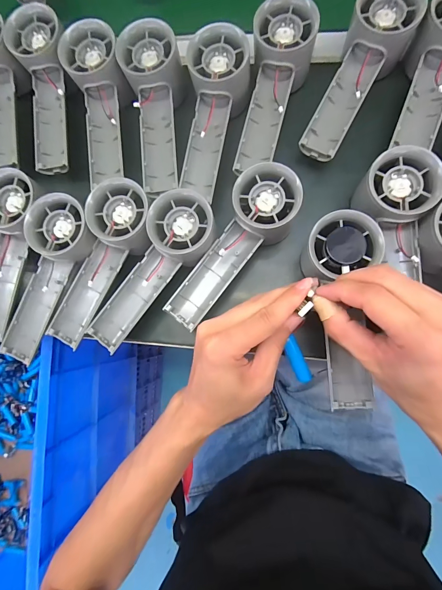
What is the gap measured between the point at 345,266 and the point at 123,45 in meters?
0.288

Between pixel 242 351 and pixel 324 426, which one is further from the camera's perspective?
pixel 324 426

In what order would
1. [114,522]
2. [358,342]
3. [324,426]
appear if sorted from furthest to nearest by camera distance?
[324,426]
[114,522]
[358,342]

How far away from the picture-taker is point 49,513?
0.429 meters

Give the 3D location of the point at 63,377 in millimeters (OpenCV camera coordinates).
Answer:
(-244, 129, 475)

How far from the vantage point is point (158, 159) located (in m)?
0.304

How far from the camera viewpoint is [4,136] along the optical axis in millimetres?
331

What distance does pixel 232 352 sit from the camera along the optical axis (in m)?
0.218

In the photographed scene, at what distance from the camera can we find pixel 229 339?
0.714ft

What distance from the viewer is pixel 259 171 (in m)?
0.261

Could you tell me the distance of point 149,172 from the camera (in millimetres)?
300

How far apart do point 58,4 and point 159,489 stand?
536 millimetres

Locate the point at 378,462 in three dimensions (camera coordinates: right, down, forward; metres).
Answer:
(0.198, 0.210, 0.384)

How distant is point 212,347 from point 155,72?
0.863 ft

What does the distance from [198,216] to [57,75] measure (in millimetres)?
223

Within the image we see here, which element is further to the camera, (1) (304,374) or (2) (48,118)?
(2) (48,118)

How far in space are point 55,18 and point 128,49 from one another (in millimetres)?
83

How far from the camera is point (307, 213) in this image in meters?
0.331

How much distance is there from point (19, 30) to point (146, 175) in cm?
19.6

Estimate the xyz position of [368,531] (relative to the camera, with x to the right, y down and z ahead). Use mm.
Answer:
(148, 237, 306)

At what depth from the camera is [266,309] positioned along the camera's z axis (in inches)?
8.91

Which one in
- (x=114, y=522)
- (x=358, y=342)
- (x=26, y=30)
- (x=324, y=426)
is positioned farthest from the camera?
(x=324, y=426)

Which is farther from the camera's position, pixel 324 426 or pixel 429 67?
pixel 324 426
